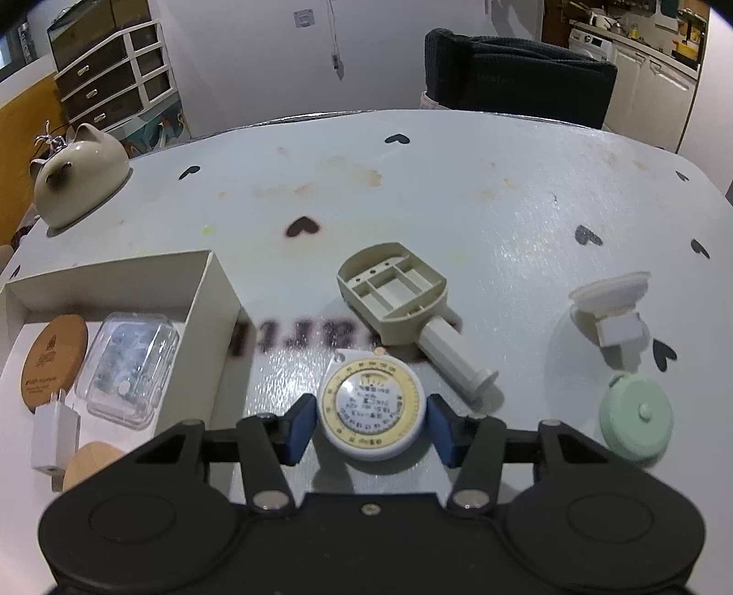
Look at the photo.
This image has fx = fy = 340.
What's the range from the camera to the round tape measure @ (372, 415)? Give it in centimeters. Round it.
about 13 cm

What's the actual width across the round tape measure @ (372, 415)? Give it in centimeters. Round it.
about 4 cm

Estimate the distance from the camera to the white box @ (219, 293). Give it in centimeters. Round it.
about 18 cm

